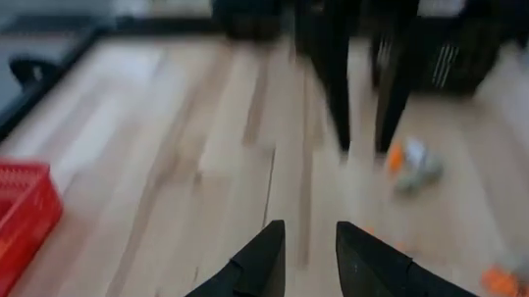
**Sideways move to line up with the red basket @ (x=17, y=180), please. (Unit: cm) Use signs: + is right.**
-27.7

**Still short of the red basket @ (x=17, y=180) after the jaws advance 50 cm straight ahead?**
No

